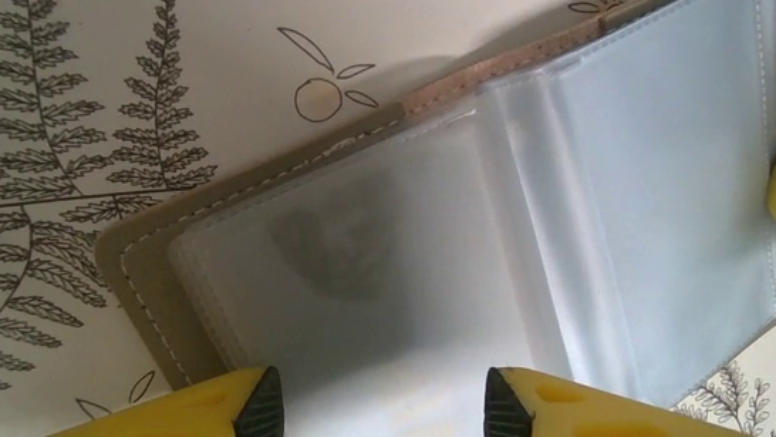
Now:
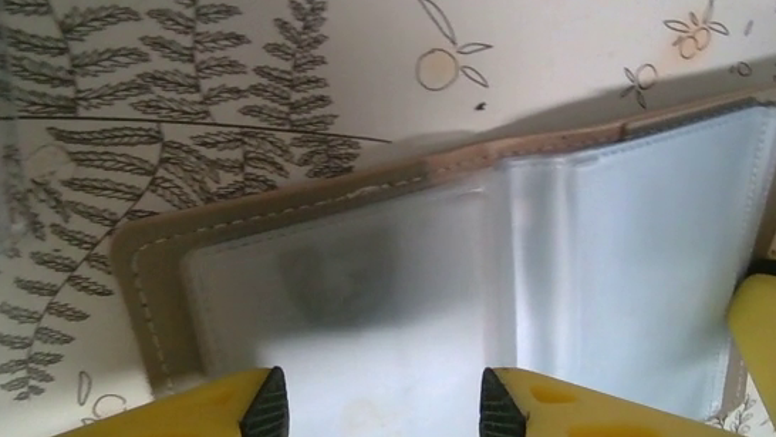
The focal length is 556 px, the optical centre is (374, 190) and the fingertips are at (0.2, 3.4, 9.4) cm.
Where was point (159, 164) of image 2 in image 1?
[32, 247]
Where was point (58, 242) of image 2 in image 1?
out of view
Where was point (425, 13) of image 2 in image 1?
[292, 44]
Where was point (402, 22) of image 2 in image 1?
[269, 57]
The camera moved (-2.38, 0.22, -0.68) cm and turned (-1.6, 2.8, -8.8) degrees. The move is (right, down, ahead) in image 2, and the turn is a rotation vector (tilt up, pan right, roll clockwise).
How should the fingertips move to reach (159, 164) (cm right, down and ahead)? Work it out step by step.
Match in image 1: (32, 247)
Lens distortion: small
Corrected for the turn = (32, 247) rotated by (1.6, -2.8, 8.8) degrees = (-10, 176)
Disparity in x = -10 - 159 = -169 px
Pixels from centre = -10 - 374 = -384 px
Depth = (focal length × move right - pixels from centre × move ahead) / disparity = (556 × (-2.38) - (-384) × (-0.68)) / (-169) = (-1323.28 - 261.12) / (-169) = -1584.4 / (-169) = 9.4 cm
Right of the camera = (x - centre x) × depth / focal length = (159 - 374) × 9.4 / 556 = -3.6 cm
Down from the camera = (y - centre y) × depth / focal length = (164 - 190) × 9.4 / 556 = -0.4 cm
Offset = (right, down, depth) - fingertips = (-3.6, -0.4, 9.4) - (0.2, 3.4, 9.4) = (-3.8, -3.8, 0.0) cm
Would closing now pinch that exact spot? no
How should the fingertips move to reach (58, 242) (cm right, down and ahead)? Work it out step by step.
Match in image 1: out of view, so can't triangulate
Depth by eye ≈ 9.0 cm
Right of the camera = (x - centre x) × depth / focal length = (58 - 374) × 9.0 / 556 = -5.1 cm
Down from the camera = (y - centre y) × depth / focal length = (242 - 190) × 9.0 / 556 = 0.8 cm
Offset = (right, down, depth) - fingertips = (-5.1, 0.8, 9.0) - (0.2, 3.4, 9.4) = (-5.3, -2.6, -0.4) cm
Would closing now pinch that exact spot? no
